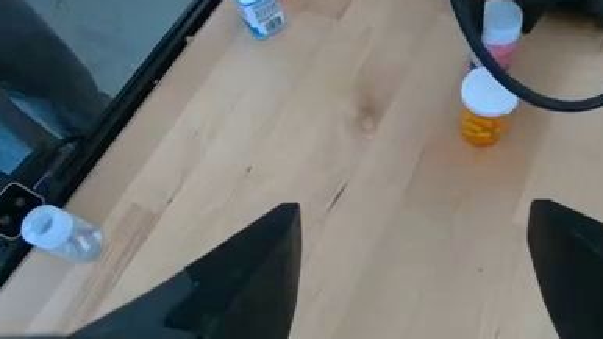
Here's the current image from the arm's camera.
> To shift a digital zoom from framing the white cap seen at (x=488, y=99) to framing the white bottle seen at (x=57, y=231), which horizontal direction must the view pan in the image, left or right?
left
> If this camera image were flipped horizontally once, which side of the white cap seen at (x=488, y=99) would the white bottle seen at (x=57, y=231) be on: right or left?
right
